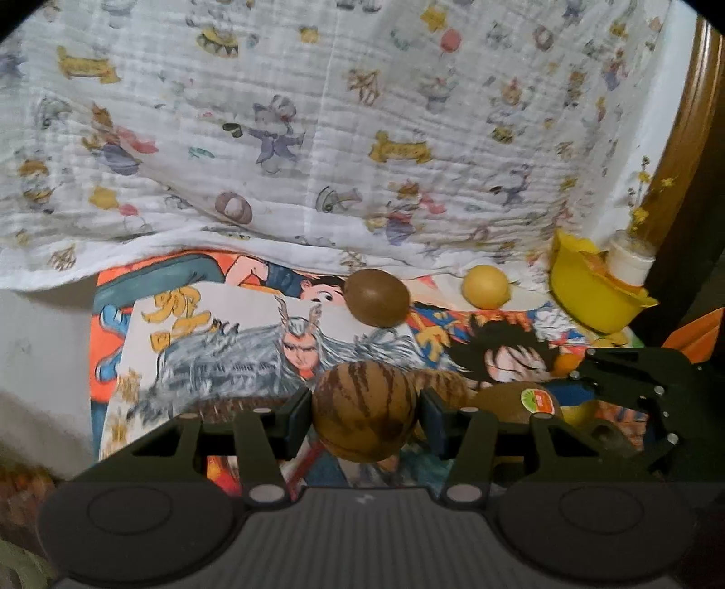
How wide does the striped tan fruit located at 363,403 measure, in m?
0.044 m

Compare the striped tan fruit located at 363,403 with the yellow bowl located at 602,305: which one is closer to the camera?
the striped tan fruit

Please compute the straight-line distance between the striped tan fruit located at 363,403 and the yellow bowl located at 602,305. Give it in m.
0.471 m

